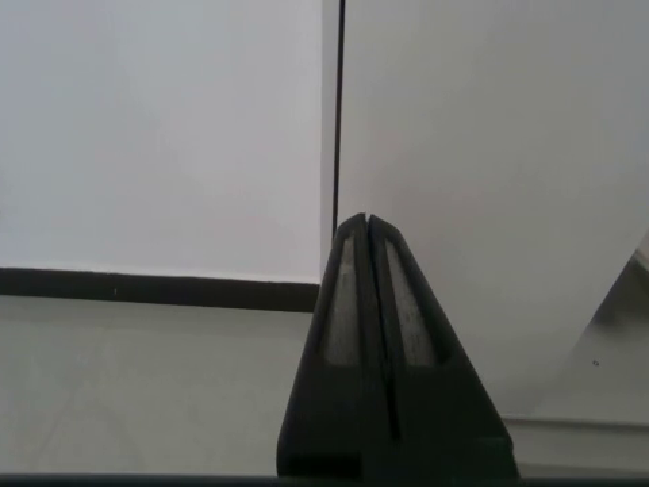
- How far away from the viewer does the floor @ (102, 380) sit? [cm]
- The depth is 63.6 cm.
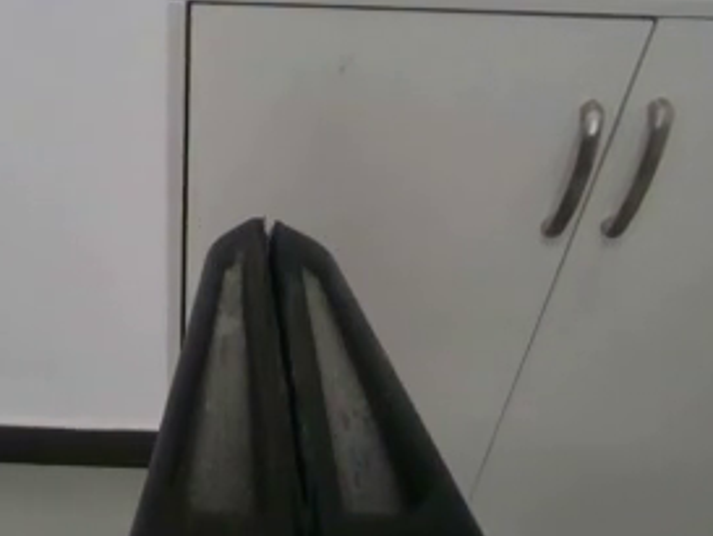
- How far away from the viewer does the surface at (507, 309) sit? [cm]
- The depth is 54.3 cm.
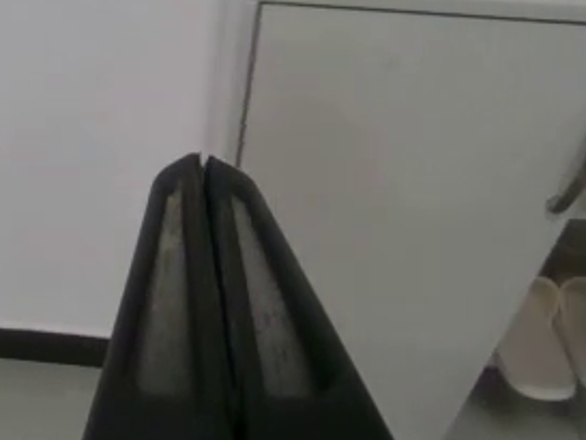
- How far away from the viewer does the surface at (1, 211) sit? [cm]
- The depth is 76.6 cm.
